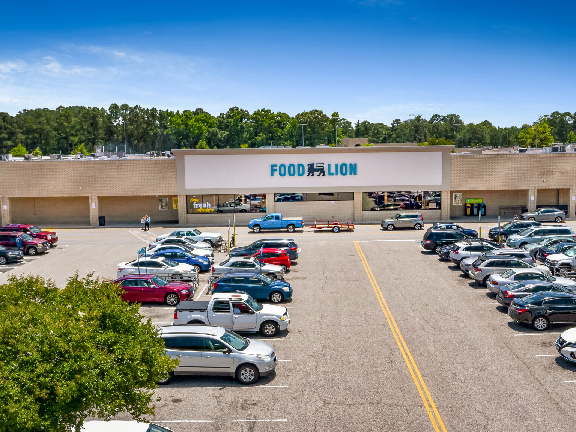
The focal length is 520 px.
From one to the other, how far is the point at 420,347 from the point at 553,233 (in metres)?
22.2

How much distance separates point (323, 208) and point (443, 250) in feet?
68.8

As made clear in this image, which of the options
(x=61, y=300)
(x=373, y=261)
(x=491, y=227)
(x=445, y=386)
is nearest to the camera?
(x=61, y=300)

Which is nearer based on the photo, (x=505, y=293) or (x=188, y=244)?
(x=505, y=293)

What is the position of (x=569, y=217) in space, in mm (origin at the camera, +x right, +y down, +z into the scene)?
(28095, 115, 49920)

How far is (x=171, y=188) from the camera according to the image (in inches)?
1973

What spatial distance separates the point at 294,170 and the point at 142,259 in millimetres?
24990

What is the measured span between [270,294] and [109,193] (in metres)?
32.9

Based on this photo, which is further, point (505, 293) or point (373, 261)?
point (373, 261)

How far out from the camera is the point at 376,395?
13282 millimetres

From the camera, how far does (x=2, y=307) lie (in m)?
10.7

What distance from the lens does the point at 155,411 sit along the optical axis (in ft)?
42.5

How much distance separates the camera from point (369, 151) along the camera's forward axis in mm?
49450

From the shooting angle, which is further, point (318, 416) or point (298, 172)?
point (298, 172)

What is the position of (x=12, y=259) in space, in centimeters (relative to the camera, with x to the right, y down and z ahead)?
(-1677, 266, 3266)

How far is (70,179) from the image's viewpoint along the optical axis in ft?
165

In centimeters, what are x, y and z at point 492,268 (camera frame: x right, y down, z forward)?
(968, 247, 2392)

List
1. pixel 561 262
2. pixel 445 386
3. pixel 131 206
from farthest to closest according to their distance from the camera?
pixel 131 206 → pixel 561 262 → pixel 445 386

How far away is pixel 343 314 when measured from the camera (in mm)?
20495

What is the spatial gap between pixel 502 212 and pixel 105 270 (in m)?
39.1

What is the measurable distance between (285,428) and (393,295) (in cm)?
1243

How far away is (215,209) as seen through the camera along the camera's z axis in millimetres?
50814

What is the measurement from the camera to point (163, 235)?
3660 centimetres
